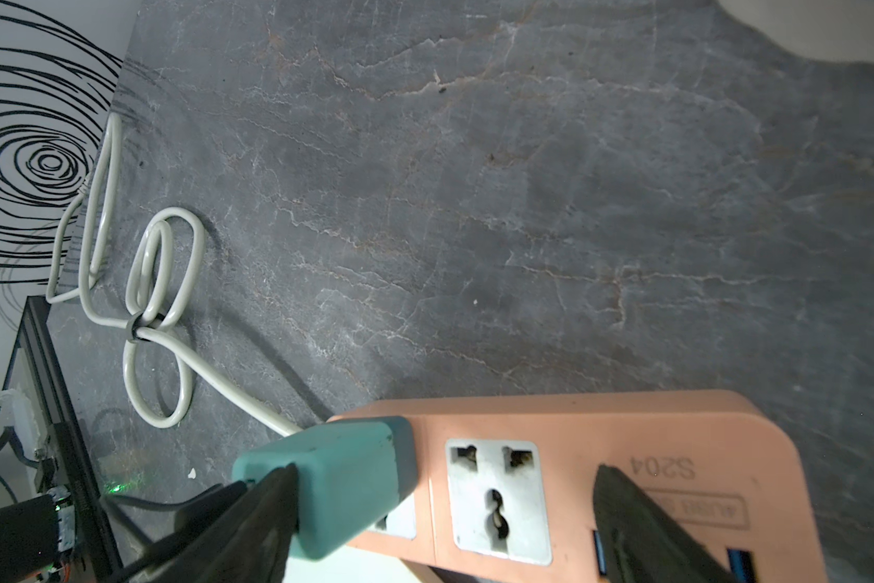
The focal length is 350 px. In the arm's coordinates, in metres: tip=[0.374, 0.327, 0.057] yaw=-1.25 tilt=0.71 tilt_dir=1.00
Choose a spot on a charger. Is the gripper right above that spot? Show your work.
Charger: at (337, 488)
Where the gripper would land: (487, 451)
Gap right in the image ≈ -0.031 m
Gap up in the image ≈ -0.004 m
Image right, in the arm's axes = (cos(yaw), sin(yaw)) = (cos(-1.25), sin(-1.25)) = (0.315, -0.949)
Image up, in the arm's axes = (-sin(yaw), cos(yaw)) = (0.949, 0.315)
Move = gap right × image right + gap up × image up = -0.031 × (0.315, -0.949) + (-0.004) × (0.949, 0.315) = (-0.014, 0.028) m
New position = tip + move = (0.374, 0.327) + (-0.014, 0.028) = (0.360, 0.355) m
Length of the move = √((-0.014)² + 0.028²) = 0.031 m
Lined up (within 0.02 m)? 0.031 ≥ 0.02, so no
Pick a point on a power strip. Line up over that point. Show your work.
Power strip: at (635, 428)
Where the gripper would land: (487, 451)
Gap right in the image ≈ 0.044 m
Gap up in the image ≈ 0.014 m
Image right, in the arm's axes = (cos(yaw), sin(yaw)) = (cos(-1.25), sin(-1.25)) = (0.315, -0.949)
Image up, in the arm's axes = (-sin(yaw), cos(yaw)) = (0.949, 0.315)
Move = gap right × image right + gap up × image up = 0.044 × (0.315, -0.949) + 0.014 × (0.949, 0.315) = (0.027, -0.037) m
New position = tip + move = (0.374, 0.327) + (0.027, -0.037) = (0.401, 0.290) m
Length of the move = √(0.027² + (-0.037)²) = 0.046 m
Lined up already (within 0.02 m)? 0.046 ≥ 0.02, so no
